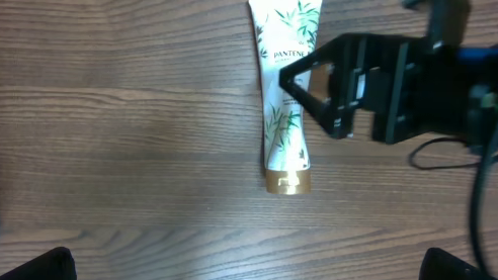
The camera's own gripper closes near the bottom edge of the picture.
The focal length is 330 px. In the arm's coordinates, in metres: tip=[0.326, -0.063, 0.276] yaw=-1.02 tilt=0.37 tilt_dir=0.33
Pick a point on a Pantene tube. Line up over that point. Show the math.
Pantene tube: pixel (285, 13)
Going straight down, the gripper lands at: (218, 156)
Gap right in the picture ≈ 0.069 m
Gap up in the picture ≈ 0.154 m
Picture right, in the arm's axes = (cos(yaw), sin(yaw)) = (cos(-1.02), sin(-1.02)) = (0.523, -0.852)
Picture up, in the arm's axes = (-sin(yaw), cos(yaw)) = (0.852, 0.523)
Move = gap right · picture right + gap up · picture up = 0.069 · (0.523, -0.852) + 0.154 · (0.852, 0.523) = (0.167, 0.022) m
Target = tip + move = (0.326, -0.063) + (0.167, 0.022) = (0.493, -0.041) m
Distance to move = √(0.167² + 0.022²) = 0.168 m
Lined up to begin with (within 0.02 m)? 0.168 ≥ 0.02, so no
